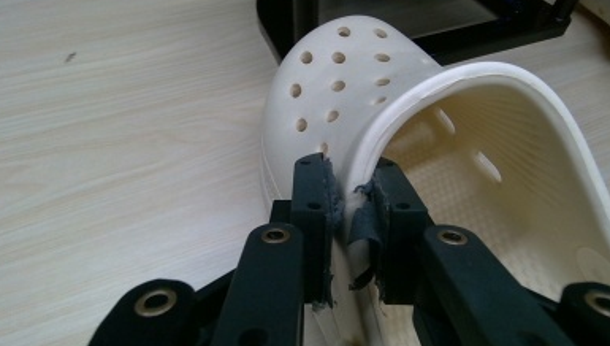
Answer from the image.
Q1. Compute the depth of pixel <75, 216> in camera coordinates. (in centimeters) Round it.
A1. 21

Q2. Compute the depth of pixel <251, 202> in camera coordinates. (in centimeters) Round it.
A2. 21

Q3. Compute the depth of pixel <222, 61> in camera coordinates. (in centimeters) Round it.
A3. 30

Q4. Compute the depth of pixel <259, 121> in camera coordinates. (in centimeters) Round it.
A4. 25

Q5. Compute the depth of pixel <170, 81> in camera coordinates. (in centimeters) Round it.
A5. 28

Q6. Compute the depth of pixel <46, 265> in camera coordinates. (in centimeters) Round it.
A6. 19

